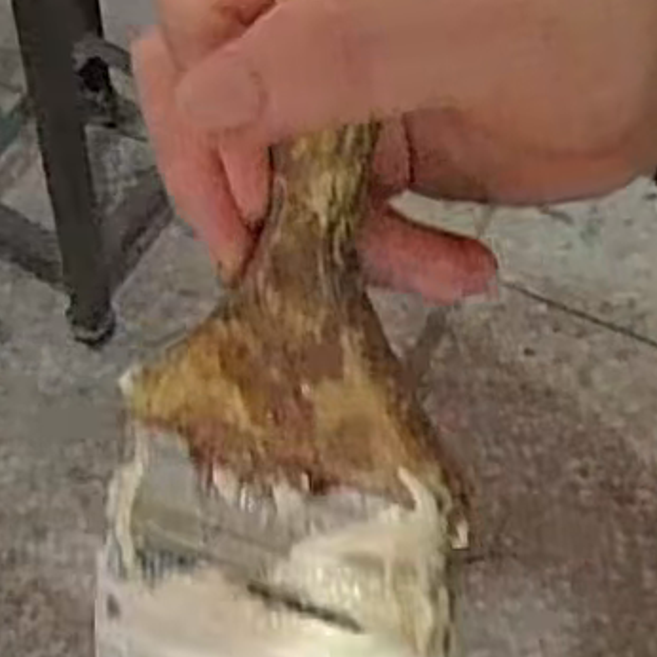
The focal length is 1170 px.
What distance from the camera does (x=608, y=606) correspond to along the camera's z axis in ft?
3.401

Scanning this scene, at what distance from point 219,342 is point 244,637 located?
0.059 metres

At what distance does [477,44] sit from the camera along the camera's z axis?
0.641 feet

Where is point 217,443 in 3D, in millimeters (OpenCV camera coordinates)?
(-22, 22, 234)

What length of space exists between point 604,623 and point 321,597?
33.63 inches

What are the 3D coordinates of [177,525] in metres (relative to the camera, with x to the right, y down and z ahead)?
(-0.031, 0.040, 0.242)

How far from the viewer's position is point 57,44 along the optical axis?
1067 millimetres

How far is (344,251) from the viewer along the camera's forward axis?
21.7 centimetres

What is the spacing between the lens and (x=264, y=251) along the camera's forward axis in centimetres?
22.0

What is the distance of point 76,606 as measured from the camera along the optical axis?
3.284 ft

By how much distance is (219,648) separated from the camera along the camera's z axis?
240mm

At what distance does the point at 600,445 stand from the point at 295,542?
903 millimetres

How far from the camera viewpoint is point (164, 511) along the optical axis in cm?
24.3

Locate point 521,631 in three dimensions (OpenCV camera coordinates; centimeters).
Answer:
(15.7, 24.9, 101.8)

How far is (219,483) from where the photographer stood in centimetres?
23.5

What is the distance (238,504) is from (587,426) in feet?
2.970
